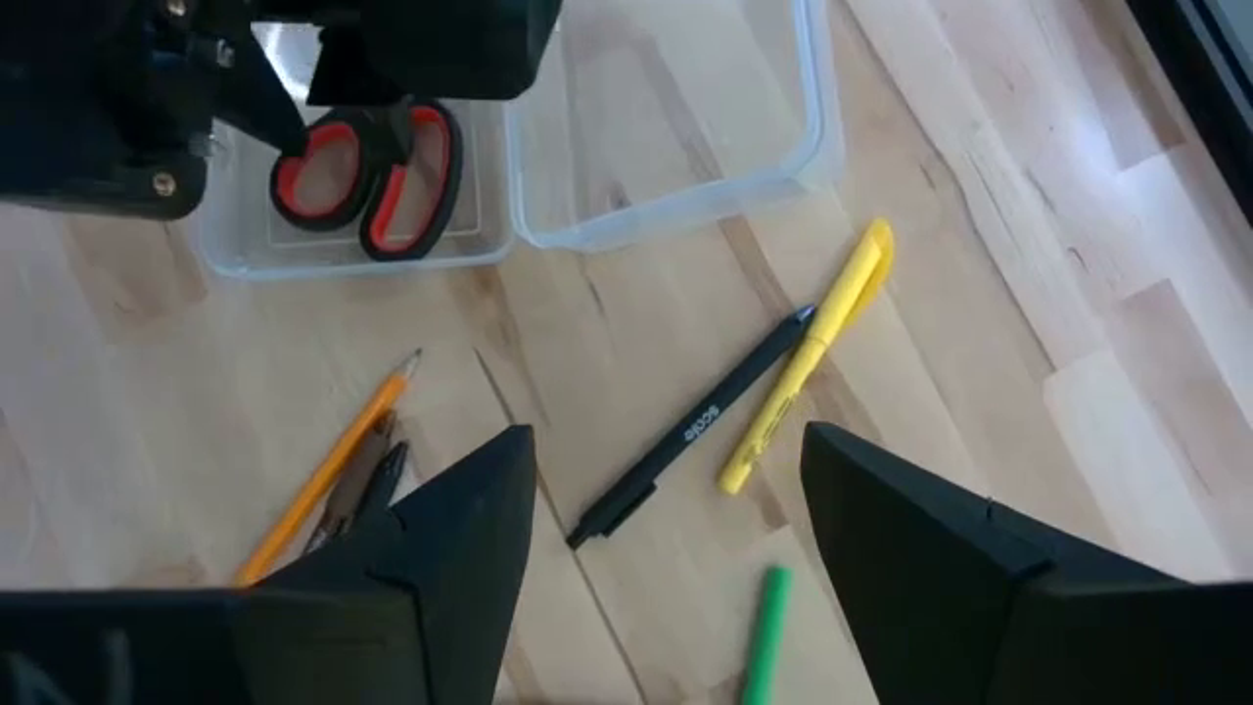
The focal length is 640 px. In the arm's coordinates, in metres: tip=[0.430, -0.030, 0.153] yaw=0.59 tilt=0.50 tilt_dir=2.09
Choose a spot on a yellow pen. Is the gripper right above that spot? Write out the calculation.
Yellow pen: at (813, 351)
Going straight down, the gripper lands at: (632, 450)
Error right in the picture ≈ 0.078 m
Error up in the picture ≈ 0.043 m
Picture right, in the arm's axes = (cos(yaw), sin(yaw)) = (cos(0.59), sin(0.59)) = (0.831, 0.556)
Picture up, in the arm's axes = (-sin(yaw), cos(yaw)) = (-0.556, 0.831)
Move = error right · picture right + error up · picture up = 0.078 · (0.831, 0.556) + 0.043 · (-0.556, 0.831) = (0.041, 0.079) m
Goal = tip + move = (0.430, -0.030) + (0.041, 0.079) = (0.471, 0.049) m
Distance to move = √(0.041² + 0.079²) = 0.089 m
Lined up (within 0.02 m)? 0.089 ≥ 0.02, so no
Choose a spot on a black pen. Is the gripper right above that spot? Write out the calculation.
Black pen: at (690, 435)
Going straight down, the gripper lands at: (632, 450)
Error right in the picture ≈ 0.025 m
Error up in the picture ≈ 0.006 m
Picture right, in the arm's axes = (cos(yaw), sin(yaw)) = (cos(0.59), sin(0.59)) = (0.831, 0.556)
Picture up, in the arm's axes = (-sin(yaw), cos(yaw)) = (-0.556, 0.831)
Move = error right · picture right + error up · picture up = 0.025 · (0.831, 0.556) + 0.006 · (-0.556, 0.831) = (0.017, 0.019) m
Goal = tip + move = (0.430, -0.030) + (0.017, 0.019) = (0.447, -0.011) m
Distance to move = √(0.017² + 0.019²) = 0.025 m
Lined up (within 0.02 m)? 0.025 ≥ 0.02, so no
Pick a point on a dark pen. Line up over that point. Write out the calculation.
Dark pen: at (372, 486)
Going straight down, the gripper lands at: (632, 450)
Error right in the picture ≈ -0.104 m
Error up in the picture ≈ -0.015 m
Picture right, in the arm's axes = (cos(yaw), sin(yaw)) = (cos(0.59), sin(0.59)) = (0.831, 0.556)
Picture up, in the arm's axes = (-sin(yaw), cos(yaw)) = (-0.556, 0.831)
Move = error right · picture right + error up · picture up = -0.104 · (0.831, 0.556) + (-0.015) · (-0.556, 0.831) = (-0.078, -0.070) m
Goal = tip + move = (0.430, -0.030) + (-0.078, -0.070) = (0.352, -0.100) m
Distance to move = √((-0.078)² + (-0.070)²) = 0.105 m
Lined up already (within 0.02 m)? 0.105 ≥ 0.02, so no
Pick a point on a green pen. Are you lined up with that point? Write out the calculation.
Green pen: at (762, 631)
Going straight down, the gripper lands at: (632, 450)
Error right in the picture ≈ 0.055 m
Error up in the picture ≈ -0.074 m
Picture right, in the arm's axes = (cos(yaw), sin(yaw)) = (cos(0.59), sin(0.59)) = (0.831, 0.556)
Picture up, in the arm's axes = (-sin(yaw), cos(yaw)) = (-0.556, 0.831)
Move = error right · picture right + error up · picture up = 0.055 · (0.831, 0.556) + (-0.074) · (-0.556, 0.831) = (0.087, -0.031) m
Goal = tip + move = (0.430, -0.030) + (0.087, -0.031) = (0.517, -0.061) m
Distance to move = √(0.087² + (-0.031)²) = 0.092 m
Lined up (within 0.02 m)? 0.092 ≥ 0.02, so no
